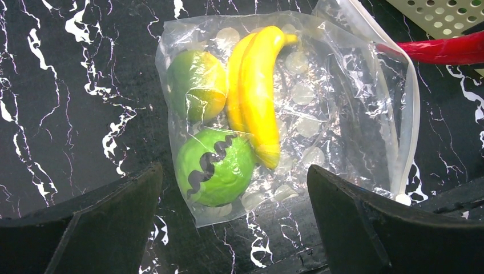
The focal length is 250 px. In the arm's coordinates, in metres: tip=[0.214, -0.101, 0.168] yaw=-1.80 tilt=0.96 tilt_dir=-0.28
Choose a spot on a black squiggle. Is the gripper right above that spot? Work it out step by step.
Black squiggle: at (210, 158)
Where the gripper would land: (227, 165)
Offset right in the image ≈ -0.016 m
Offset up in the image ≈ 0.007 m
Image right, in the arm's axes = (cos(yaw), sin(yaw)) = (cos(-1.80), sin(-1.80)) = (-0.227, -0.974)
Image up, in the arm's axes = (-sin(yaw), cos(yaw)) = (0.974, -0.227)
Move = offset right * image right + offset up * image up = -0.016 * (-0.227, -0.974) + 0.007 * (0.974, -0.227) = (0.010, 0.014) m
Target = tip + move = (0.214, -0.101) + (0.010, 0.014) = (0.224, -0.087) m
Distance to move = sqrt(0.010^2 + 0.014^2) = 0.017 m
Lined up (within 0.02 m)? 0.017 < 0.02, so yes
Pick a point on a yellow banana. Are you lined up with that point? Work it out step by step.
Yellow banana: at (269, 40)
Where the gripper would land: (227, 165)
Offset right in the image ≈ 0.043 m
Offset up in the image ≈ 0.129 m
Image right, in the arm's axes = (cos(yaw), sin(yaw)) = (cos(-1.80), sin(-1.80)) = (-0.227, -0.974)
Image up, in the arm's axes = (-sin(yaw), cos(yaw)) = (0.974, -0.227)
Move = offset right * image right + offset up * image up = 0.043 * (-0.227, -0.974) + 0.129 * (0.974, -0.227) = (0.116, -0.071) m
Target = tip + move = (0.214, -0.101) + (0.116, -0.071) = (0.330, -0.172) m
Distance to move = sqrt(0.116^2 + (-0.071)^2) = 0.136 m
Lined up (within 0.02 m)? 0.136 >= 0.02, so no
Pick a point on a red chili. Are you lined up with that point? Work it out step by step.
Red chili: at (459, 51)
Where the gripper would land: (227, 165)
Offset right in the image ≈ 0.183 m
Offset up in the image ≈ 0.094 m
Image right, in the arm's axes = (cos(yaw), sin(yaw)) = (cos(-1.80), sin(-1.80)) = (-0.227, -0.974)
Image up, in the arm's axes = (-sin(yaw), cos(yaw)) = (0.974, -0.227)
Move = offset right * image right + offset up * image up = 0.183 * (-0.227, -0.974) + 0.094 * (0.974, -0.227) = (0.050, -0.200) m
Target = tip + move = (0.214, -0.101) + (0.050, -0.200) = (0.264, -0.301) m
Distance to move = sqrt(0.050^2 + (-0.200)^2) = 0.206 m
Lined up (within 0.02 m)? 0.206 >= 0.02, so no
